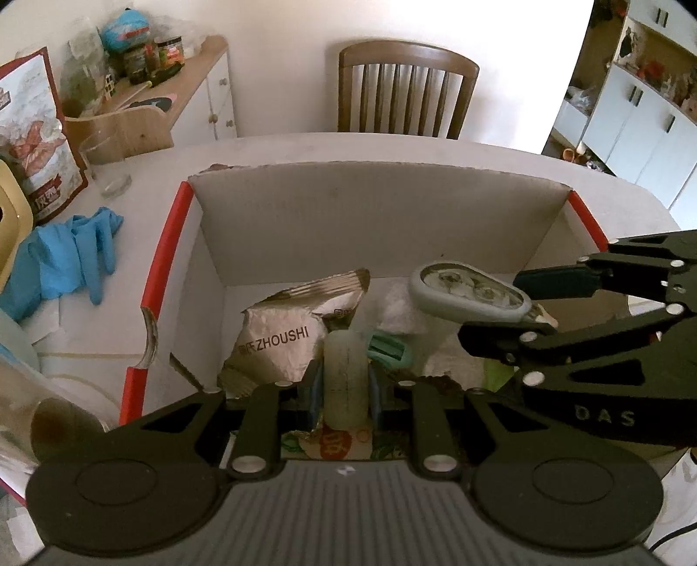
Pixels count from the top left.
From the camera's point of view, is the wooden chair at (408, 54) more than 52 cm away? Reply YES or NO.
YES
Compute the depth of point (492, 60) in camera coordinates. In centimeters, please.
From where the picture was taken, point (492, 60) is about 85 cm away.
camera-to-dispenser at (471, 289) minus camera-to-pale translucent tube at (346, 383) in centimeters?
Behind the pale translucent tube at (346, 383), at a greater camera distance, sits the dispenser at (471, 289), by 4 cm.
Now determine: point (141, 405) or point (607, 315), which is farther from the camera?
Seen from the camera, of point (141, 405) and point (607, 315) the further one is point (607, 315).
